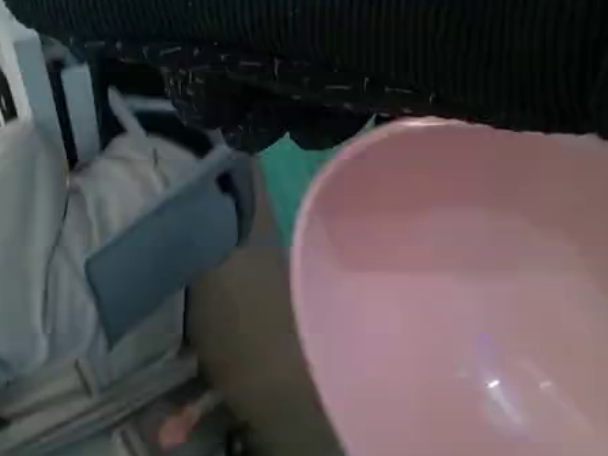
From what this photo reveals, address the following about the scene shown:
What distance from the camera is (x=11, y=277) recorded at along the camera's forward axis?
32.42 inches

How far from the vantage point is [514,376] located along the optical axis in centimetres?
24.4

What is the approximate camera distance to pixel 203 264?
1.098 meters

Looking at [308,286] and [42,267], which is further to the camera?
[42,267]

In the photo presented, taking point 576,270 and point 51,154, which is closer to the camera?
point 576,270

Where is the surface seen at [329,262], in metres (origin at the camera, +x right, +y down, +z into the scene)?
(0.010, 0.014, 0.225)

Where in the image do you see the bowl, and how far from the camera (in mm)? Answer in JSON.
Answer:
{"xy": [502, 327], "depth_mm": 239}

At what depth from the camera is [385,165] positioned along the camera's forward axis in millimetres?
187

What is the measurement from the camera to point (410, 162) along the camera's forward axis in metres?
0.186

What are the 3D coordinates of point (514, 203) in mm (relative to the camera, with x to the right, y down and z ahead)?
(73, -9, 198)

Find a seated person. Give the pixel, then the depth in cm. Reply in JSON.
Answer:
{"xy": [27, 259], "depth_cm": 83.2}

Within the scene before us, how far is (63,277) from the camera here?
863mm

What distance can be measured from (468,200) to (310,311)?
77mm

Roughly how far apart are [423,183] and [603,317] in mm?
80

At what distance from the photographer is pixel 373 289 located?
0.238 m

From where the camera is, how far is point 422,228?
0.218 meters

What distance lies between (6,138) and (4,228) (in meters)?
0.150

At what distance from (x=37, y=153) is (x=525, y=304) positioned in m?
0.831
